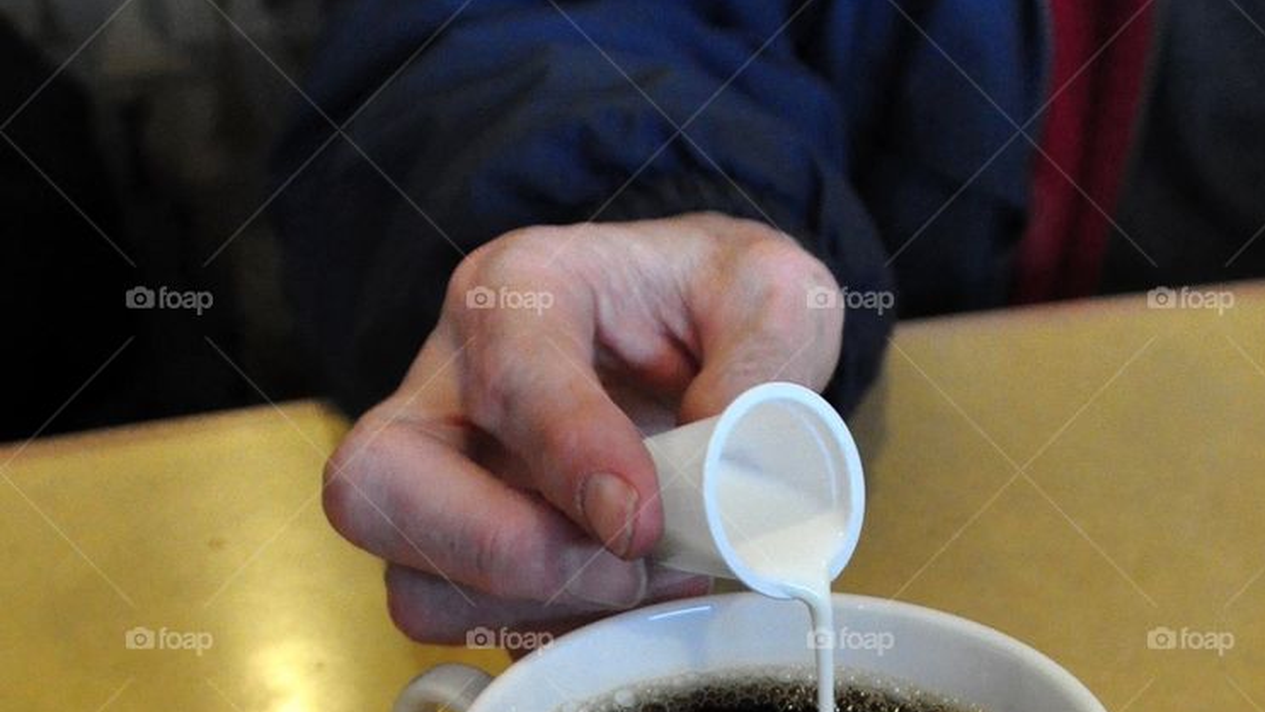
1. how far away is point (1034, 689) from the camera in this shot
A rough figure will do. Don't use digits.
Forty-nine centimetres.
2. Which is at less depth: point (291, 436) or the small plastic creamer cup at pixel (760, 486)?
The small plastic creamer cup at pixel (760, 486).
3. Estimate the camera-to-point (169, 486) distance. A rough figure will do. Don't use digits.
Sixty-nine centimetres.
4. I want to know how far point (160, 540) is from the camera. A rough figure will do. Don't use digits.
Sixty-seven centimetres.
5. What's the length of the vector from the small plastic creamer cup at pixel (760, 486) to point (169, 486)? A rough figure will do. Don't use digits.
Twenty-one centimetres.
